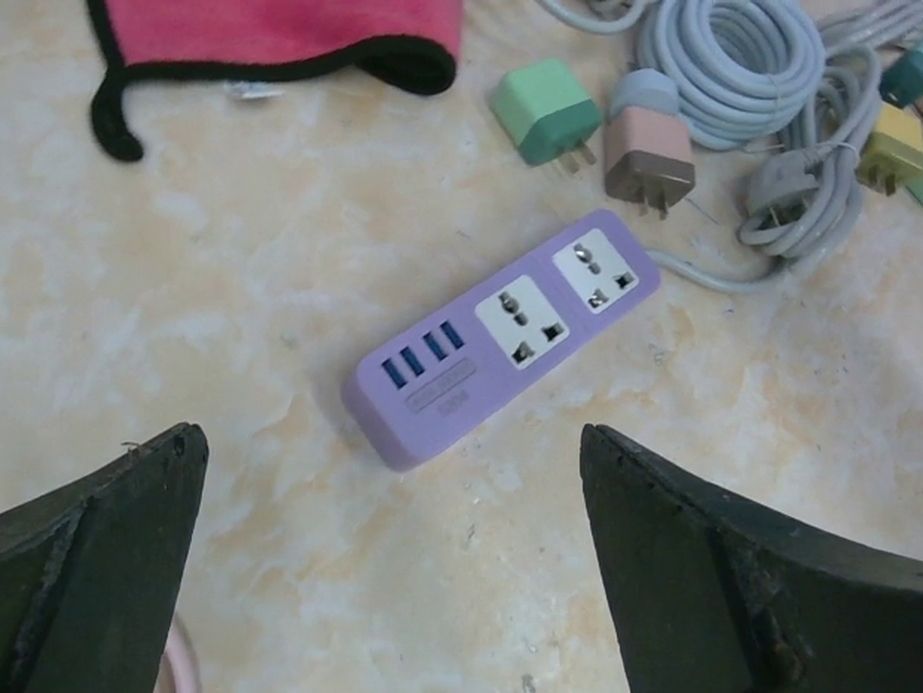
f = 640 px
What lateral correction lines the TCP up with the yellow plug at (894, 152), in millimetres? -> right: 303mm
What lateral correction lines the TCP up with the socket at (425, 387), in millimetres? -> right: 14mm
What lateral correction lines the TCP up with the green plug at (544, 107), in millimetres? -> right: 78mm
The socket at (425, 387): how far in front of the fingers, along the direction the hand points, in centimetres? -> 7.6cm
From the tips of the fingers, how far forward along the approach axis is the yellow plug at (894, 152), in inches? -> 10.3in
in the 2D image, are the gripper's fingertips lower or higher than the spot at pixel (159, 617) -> higher
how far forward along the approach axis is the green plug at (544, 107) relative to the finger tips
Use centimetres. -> 22.7cm
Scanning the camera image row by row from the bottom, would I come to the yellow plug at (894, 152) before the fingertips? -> no
